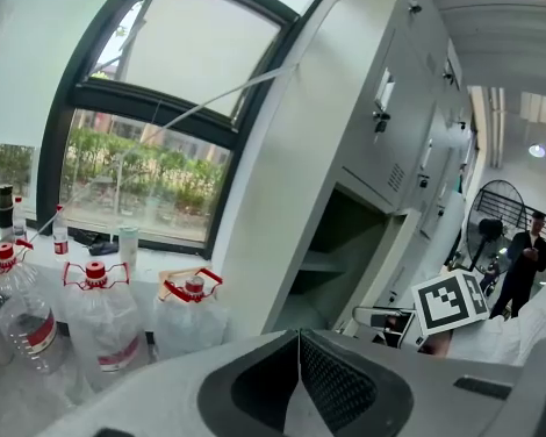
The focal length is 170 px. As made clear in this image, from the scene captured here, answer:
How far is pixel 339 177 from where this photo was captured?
0.33 m

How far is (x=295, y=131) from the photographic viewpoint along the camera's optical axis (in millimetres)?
453

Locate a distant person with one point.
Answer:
[526, 258]

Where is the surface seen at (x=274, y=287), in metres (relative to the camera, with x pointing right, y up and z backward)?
(0.002, -0.151, -0.364)

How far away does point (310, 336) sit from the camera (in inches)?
3.41

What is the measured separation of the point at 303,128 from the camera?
423mm

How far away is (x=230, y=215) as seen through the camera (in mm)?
843

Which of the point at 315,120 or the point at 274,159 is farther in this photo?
the point at 274,159

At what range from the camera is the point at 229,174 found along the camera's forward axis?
88.8 cm

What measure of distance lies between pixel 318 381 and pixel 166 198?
39.59 inches

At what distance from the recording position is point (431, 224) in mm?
636

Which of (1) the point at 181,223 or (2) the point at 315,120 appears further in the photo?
(1) the point at 181,223

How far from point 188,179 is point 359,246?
2.793ft

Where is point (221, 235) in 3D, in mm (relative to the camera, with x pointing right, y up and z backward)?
(-269, -84, -898)

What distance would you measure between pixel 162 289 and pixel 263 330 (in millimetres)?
364

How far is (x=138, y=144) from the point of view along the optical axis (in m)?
0.74

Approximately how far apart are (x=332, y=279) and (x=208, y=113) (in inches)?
36.15

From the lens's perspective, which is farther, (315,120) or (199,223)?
(199,223)
